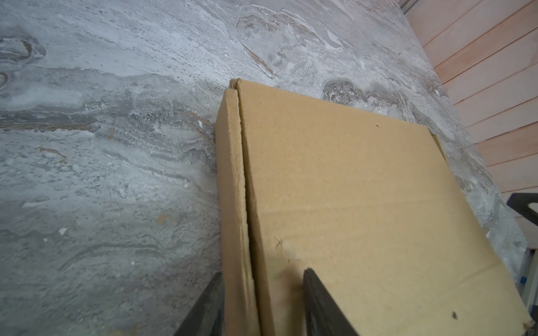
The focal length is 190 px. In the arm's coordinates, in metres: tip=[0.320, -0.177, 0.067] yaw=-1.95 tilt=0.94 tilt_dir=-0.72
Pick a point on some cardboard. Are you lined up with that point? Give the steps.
Cardboard: pixel (356, 208)
Where the gripper would land if lowered straight down: (261, 282)
Gap right in the picture ≈ 0.075 m
Gap up in the picture ≈ 0.041 m
Picture right, in the arm's axes = (cos(yaw), sin(yaw)) = (cos(-1.95), sin(-1.95)) = (-0.370, -0.929)
Picture up, in the arm's axes = (-sin(yaw), cos(yaw)) = (0.929, -0.370)
Move = gap right × picture right + gap up × picture up = 0.075 × (-0.370, -0.929) + 0.041 × (0.929, -0.370) = (0.010, -0.085) m
New position = tip + move = (0.320, -0.177) + (0.010, -0.085) = (0.330, -0.262) m
Length of the move = √(0.010² + (-0.085)²) = 0.086 m
Lined up (within 0.02 m)? 0.086 ≥ 0.02, so no
